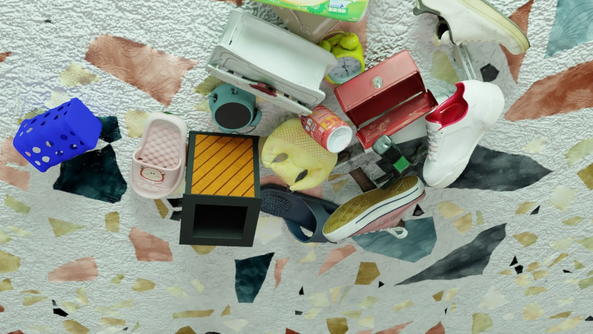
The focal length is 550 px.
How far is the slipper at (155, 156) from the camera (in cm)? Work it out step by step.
Edge pixels: (165, 113), (153, 199)
Real size parallel to the image plane ≈ 17.1 cm
Size in the image = √((165 − 153)² + (199 − 113)²) = 87 px
Depth = focal length × real size ÷ size in the image = 550 × 17.1 ÷ 87 = 108.1 cm
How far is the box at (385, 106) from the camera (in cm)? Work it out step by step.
Edge pixels: (348, 119), (421, 77)
Real size parallel to the image plane ≈ 15.4 cm
Size in the image = √((421 − 348)² + (119 − 77)²) = 84 px
Depth = focal length × real size ÷ size in the image = 550 × 15.4 ÷ 84 = 100.8 cm
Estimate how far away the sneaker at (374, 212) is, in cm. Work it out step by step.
Edge pixels: (323, 232), (425, 191)
Real size parallel to the image plane ≈ 23.8 cm
Size in the image = √((425 − 323)² + (232 − 191)²) = 110 px
Depth = focal length × real size ÷ size in the image = 550 × 23.8 ÷ 110 = 119.0 cm
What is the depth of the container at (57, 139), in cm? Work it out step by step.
Edge pixels: (18, 152), (95, 116)
Real size parallel to the image plane ≈ 15.7 cm
Size in the image = √((95 − 18)² + (152 − 116)²) = 85 px
Depth = focal length × real size ÷ size in the image = 550 × 15.7 ÷ 85 = 101.6 cm
